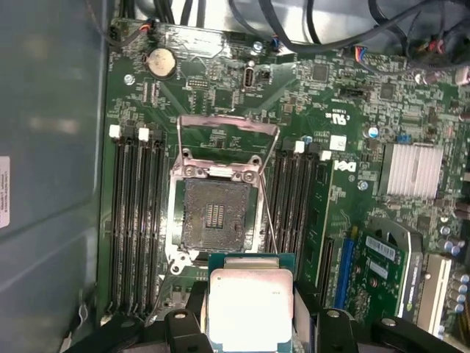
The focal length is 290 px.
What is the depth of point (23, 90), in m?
0.129
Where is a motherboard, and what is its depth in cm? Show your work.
Pixel: (247, 146)
Opposite edges: (103, 168), (461, 187)
Size in pixels = √((461 − 103)² + (187 − 168)²) = 359 px
Physical size ≈ 30.7 cm
Depth = focal length × physical size ÷ size in pixels = 290 × 30.7 ÷ 359 = 24.8 cm
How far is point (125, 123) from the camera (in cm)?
22.6
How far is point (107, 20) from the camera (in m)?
0.212
